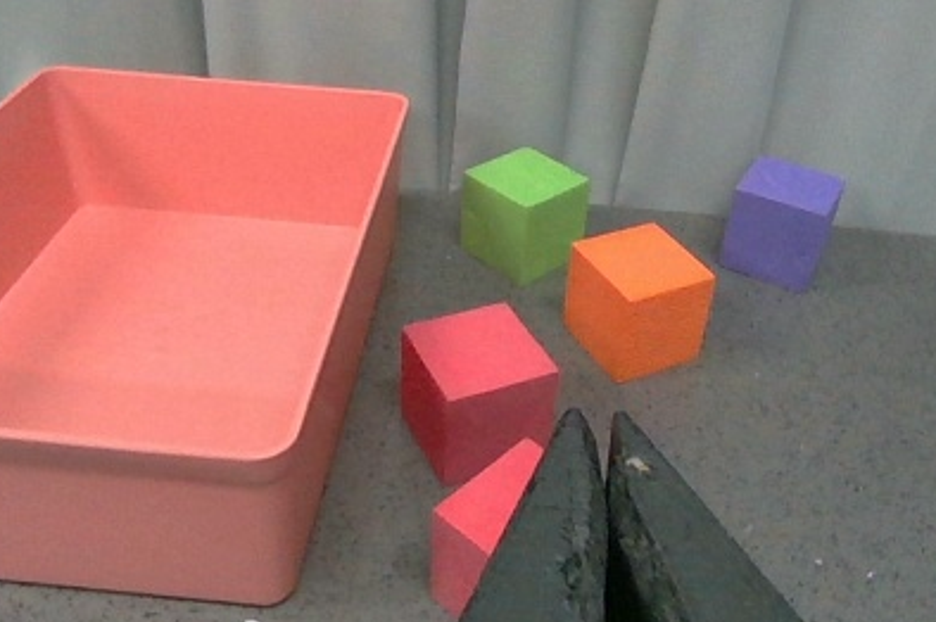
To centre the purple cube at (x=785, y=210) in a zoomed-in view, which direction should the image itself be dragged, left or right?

left

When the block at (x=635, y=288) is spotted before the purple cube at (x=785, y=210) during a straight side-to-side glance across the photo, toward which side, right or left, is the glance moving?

right

